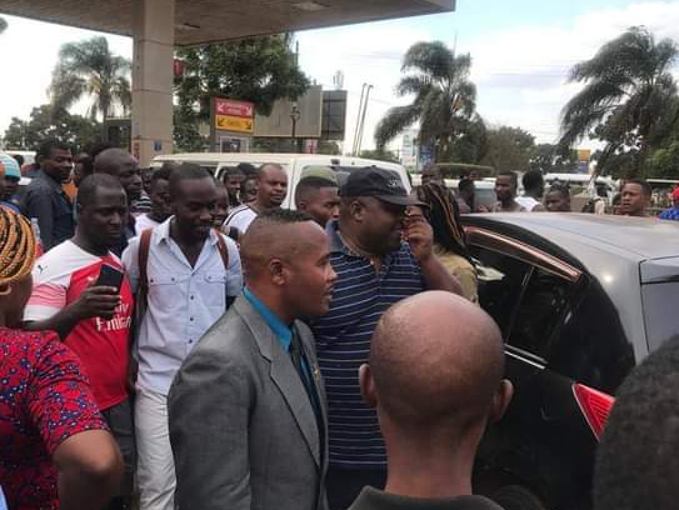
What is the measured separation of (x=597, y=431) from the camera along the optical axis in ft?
8.19

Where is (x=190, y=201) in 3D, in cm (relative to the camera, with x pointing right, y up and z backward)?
(-72, 26, -344)

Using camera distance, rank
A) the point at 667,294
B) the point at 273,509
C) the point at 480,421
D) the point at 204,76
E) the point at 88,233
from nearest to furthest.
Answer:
1. the point at 480,421
2. the point at 273,509
3. the point at 667,294
4. the point at 88,233
5. the point at 204,76

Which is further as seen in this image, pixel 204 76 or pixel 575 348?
pixel 204 76

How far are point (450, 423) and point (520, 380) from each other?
1.80 metres

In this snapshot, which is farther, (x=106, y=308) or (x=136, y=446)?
(x=136, y=446)

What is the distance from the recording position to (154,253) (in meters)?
3.40

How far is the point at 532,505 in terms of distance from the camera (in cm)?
277

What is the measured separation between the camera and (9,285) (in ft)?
5.99

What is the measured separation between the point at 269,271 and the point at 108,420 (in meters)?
1.50

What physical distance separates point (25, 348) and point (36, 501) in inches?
14.8

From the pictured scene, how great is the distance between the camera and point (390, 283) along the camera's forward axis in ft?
9.69

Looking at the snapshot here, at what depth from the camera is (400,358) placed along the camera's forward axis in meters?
1.33

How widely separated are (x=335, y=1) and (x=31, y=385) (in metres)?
15.2

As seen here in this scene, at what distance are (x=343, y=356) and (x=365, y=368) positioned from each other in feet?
3.99

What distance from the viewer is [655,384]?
0.60 meters

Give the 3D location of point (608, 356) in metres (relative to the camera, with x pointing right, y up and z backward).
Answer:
(0.99, -0.37, -2.61)

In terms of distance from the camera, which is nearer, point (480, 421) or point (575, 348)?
point (480, 421)

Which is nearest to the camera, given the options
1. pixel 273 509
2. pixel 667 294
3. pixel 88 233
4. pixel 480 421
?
pixel 480 421

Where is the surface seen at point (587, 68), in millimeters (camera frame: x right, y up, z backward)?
(8796, 6639, -25481)

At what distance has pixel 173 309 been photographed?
10.9 feet

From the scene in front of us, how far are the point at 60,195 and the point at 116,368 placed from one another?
259 cm

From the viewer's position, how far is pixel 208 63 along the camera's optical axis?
21.4 meters
